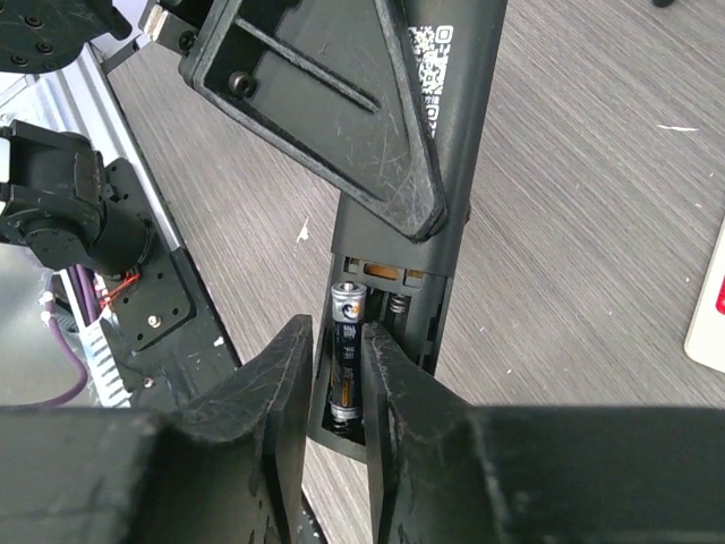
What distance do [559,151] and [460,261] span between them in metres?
0.113

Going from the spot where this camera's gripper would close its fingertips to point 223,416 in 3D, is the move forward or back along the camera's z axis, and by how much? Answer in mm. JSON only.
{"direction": "back", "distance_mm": 75}

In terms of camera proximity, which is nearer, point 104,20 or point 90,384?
point 104,20

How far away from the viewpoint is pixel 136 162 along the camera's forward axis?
49.3 centimetres

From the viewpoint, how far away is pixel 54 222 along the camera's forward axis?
334 mm

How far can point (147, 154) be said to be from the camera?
1.624 ft

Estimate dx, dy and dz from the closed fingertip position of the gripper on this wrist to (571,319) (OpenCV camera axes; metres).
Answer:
(0.153, 0.015, 0.193)

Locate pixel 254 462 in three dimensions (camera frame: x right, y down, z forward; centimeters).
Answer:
(-1.6, 2.8, 7.0)

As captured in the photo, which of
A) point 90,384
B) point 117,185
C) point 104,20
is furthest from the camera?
point 117,185

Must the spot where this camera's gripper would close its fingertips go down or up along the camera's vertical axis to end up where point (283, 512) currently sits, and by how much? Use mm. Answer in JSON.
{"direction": "down", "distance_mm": 33}

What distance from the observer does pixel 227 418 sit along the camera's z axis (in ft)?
0.239

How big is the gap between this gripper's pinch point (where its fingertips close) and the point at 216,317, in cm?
29.6

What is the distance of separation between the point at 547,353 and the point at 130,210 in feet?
1.288

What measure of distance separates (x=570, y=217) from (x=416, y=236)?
0.273 meters

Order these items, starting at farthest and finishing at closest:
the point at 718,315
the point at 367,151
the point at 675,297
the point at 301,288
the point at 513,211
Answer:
the point at 301,288, the point at 513,211, the point at 675,297, the point at 718,315, the point at 367,151

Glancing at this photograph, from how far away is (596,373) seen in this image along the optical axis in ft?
1.079

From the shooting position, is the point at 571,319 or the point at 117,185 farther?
the point at 117,185

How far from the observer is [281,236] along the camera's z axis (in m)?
0.425

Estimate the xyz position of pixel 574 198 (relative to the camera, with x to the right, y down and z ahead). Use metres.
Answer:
(0.156, -0.054, 0.366)

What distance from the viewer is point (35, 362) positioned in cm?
45.6

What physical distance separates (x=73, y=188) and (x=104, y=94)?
0.836 ft

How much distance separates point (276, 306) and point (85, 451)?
379 mm

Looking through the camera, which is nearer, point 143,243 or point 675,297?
point 675,297

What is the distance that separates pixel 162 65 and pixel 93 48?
121 millimetres

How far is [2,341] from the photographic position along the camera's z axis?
47.4cm

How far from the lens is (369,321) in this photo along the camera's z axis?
0.141 m

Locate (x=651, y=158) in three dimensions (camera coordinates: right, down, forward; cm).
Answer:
(20.8, -8.2, 35.9)
